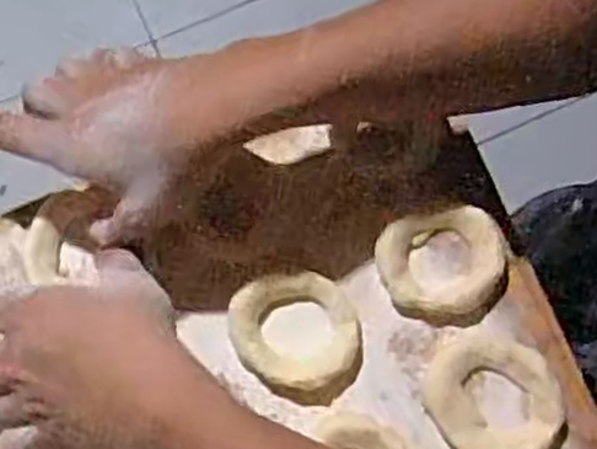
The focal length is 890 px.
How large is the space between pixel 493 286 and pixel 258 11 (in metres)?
1.317

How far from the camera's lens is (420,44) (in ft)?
1.365

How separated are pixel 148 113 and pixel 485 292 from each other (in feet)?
0.654

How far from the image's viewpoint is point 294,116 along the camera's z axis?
416 mm

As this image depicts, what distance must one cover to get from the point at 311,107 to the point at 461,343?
5.97 inches

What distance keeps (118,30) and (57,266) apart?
121.8cm

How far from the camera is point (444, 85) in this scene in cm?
43.4

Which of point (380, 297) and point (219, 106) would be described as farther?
point (380, 297)

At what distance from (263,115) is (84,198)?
13.1cm

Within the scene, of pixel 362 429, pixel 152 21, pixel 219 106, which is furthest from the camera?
pixel 152 21

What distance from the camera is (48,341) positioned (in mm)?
391

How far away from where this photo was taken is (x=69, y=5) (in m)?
1.587

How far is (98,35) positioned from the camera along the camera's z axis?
64.36 inches

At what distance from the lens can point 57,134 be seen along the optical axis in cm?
43.2

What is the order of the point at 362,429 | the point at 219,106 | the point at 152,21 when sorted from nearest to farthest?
the point at 219,106 < the point at 362,429 < the point at 152,21

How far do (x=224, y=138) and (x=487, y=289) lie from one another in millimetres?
167

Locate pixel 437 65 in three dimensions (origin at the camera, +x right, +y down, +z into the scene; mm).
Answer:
(67, -76, 425)

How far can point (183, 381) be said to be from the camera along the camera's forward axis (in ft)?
1.252

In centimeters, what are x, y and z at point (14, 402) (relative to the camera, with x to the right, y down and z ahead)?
(-13.4, 8.4, 42.2)

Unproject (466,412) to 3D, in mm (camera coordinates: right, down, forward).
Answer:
(87, 97, 467)

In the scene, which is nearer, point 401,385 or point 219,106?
point 219,106

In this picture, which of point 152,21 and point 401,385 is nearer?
point 401,385

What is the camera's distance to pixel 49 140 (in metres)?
0.431
